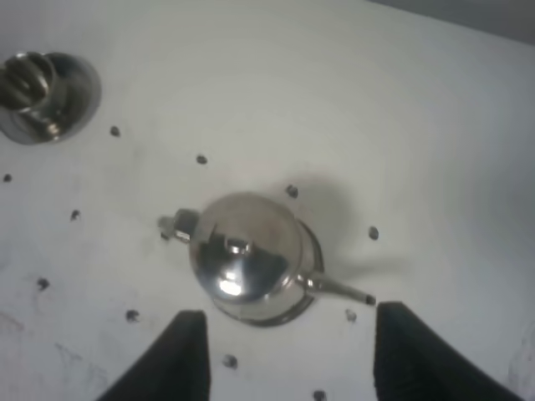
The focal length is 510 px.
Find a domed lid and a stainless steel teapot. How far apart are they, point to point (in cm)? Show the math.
Domed lid: at (246, 238), depth ~ 31.2 cm
Stainless steel teapot: at (255, 258), depth ~ 30.9 cm
Offset across the image ~ 1.3 cm
Depth offset = 31.2 - 30.9 = 0.3 cm
Straight-line distance = sqrt(offset across the image**2 + depth offset**2) = sqrt(1.3**2 + 0.3**2) = 1.3 cm
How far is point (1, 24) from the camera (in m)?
0.506
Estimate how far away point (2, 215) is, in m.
0.444
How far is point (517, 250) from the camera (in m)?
0.387
